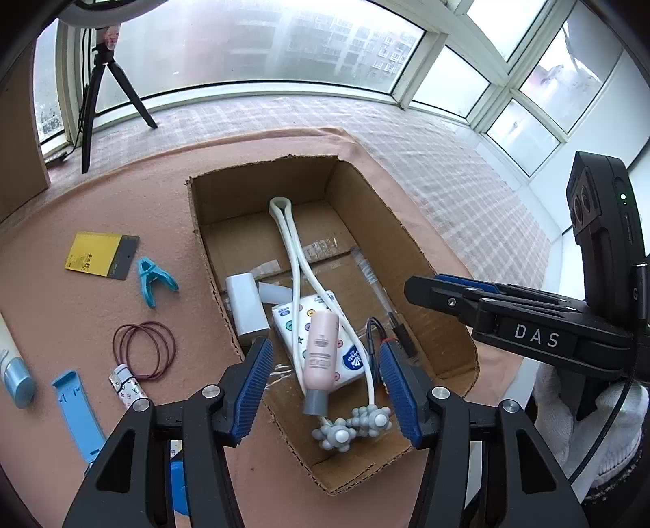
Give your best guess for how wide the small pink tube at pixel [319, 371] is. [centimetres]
1.9 centimetres

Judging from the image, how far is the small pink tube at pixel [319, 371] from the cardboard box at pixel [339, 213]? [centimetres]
18.8 centimetres

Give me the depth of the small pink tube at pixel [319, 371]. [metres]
0.145 metres

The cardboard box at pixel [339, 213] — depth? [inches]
11.0 inches

